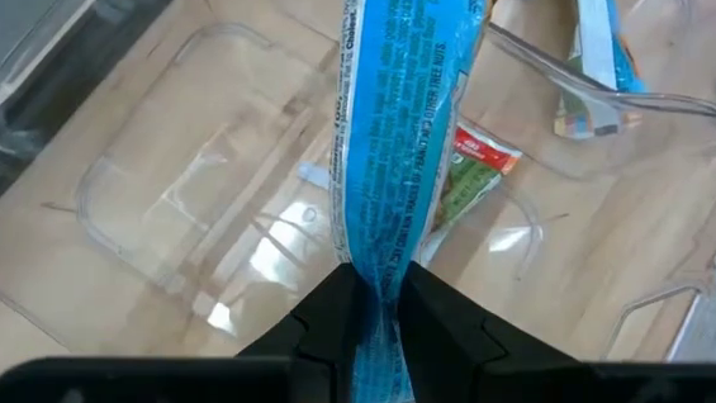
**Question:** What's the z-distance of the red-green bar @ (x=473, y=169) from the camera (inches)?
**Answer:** 7.5 in

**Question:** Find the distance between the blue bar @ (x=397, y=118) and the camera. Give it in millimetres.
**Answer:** 83 mm

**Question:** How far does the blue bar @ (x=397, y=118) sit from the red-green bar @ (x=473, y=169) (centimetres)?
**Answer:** 11.8 cm

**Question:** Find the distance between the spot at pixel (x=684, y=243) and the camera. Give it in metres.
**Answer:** 0.230 m

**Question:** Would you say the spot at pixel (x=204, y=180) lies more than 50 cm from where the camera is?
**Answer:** No

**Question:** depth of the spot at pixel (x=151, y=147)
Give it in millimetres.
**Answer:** 218 mm

